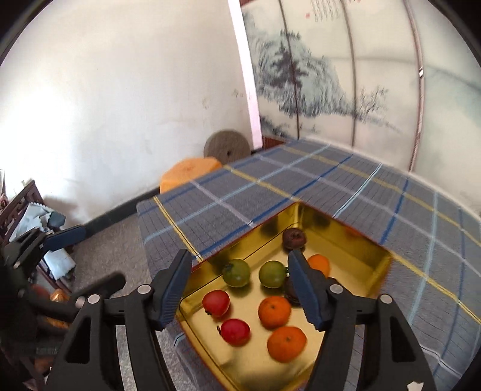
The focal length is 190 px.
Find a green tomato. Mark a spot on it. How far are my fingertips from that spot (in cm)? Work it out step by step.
Where the fingertips would meet: at (240, 254), depth ≈ 12.9 cm
Green tomato: at (236, 273), depth ≈ 22.0 cm
Forward = object depth - fingertip depth = 22.0 - 12.9 = 9.1 cm
Right of the fingertips ≈ -0.5 cm
Down from the fingertips ≈ 5.0 cm
Straight-line distance = sqrt(forward^2 + right^2 + down^2) = sqrt(9.1^2 + (-0.5)^2 + 5.0^2) = 10.4 cm
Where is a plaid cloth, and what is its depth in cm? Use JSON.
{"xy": [188, 220], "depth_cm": 35.9}
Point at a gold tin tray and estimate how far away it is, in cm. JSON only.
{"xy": [359, 262], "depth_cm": 21.7}
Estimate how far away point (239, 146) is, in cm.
169.8
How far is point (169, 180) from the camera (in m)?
0.885
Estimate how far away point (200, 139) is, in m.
1.575
